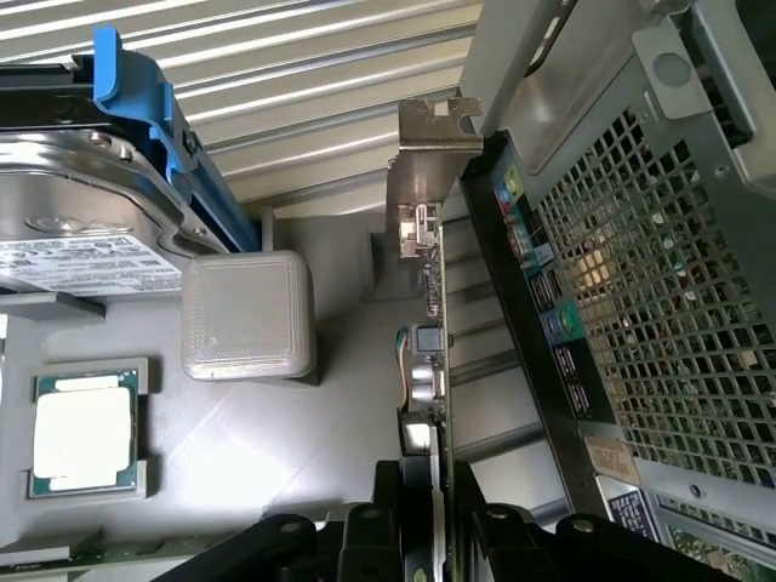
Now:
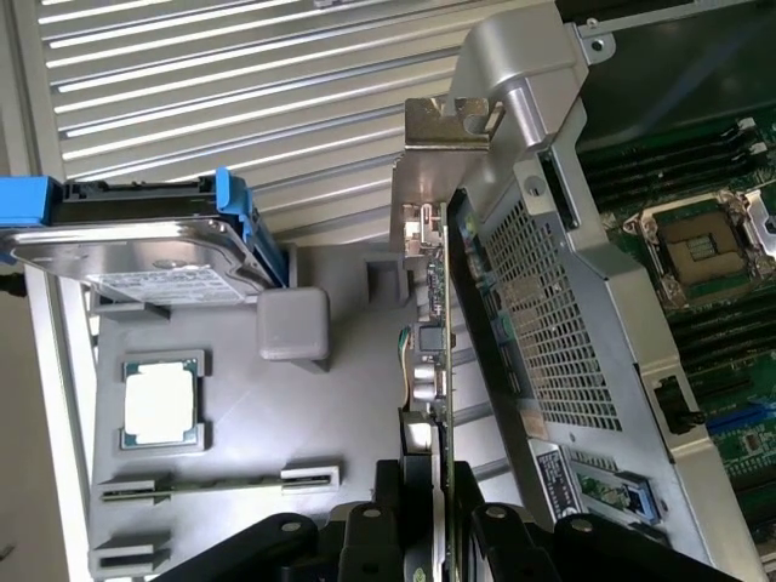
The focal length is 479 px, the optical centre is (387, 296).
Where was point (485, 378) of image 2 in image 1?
[534, 391]
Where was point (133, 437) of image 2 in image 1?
[46, 481]
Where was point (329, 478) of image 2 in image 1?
hidden
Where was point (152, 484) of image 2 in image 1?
[67, 552]
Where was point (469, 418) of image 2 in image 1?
[510, 445]
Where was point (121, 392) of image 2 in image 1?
[30, 417]
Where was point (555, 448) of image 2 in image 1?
[634, 489]
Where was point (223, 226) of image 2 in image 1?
[123, 147]
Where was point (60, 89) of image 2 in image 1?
out of view
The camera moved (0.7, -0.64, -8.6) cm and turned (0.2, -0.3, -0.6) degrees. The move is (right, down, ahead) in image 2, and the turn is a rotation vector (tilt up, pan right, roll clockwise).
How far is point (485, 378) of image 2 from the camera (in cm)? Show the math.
Same point in image 1: (534, 391)
Lens distortion: small
Corrected for the turn = (534, 391) rotated by (-0.2, 0.3, 0.6) degrees = (536, 394)
Parallax in x = 536 - 485 = 51 px
Pixels from centre = 536 - 387 = 149 px
Depth = (focal length * move right - pixels from centre * move ahead) / parallax = (479 * 0.7 - 149 * (-8.6)) / 51 = (335.3 - (-1281.4)) / 51 = 1616.7 / 51 = 31.7 cm
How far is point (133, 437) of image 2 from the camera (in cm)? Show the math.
Same point in image 1: (46, 481)
Lens distortion: small
Corrected for the turn = (46, 481) rotated by (-0.2, 0.3, 0.6) degrees = (47, 479)
Parallax in x = 47 - 133 = -86 px
Pixels from centre = 47 - 387 = -340 px
Depth = (focal length * move right - pixels from centre * move ahead) / parallax = (479 * 0.7 - (-340) * (-8.6)) / (-86) = (335.3 - 2924) / (-86) = -2588.7 / (-86) = 30.1 cm
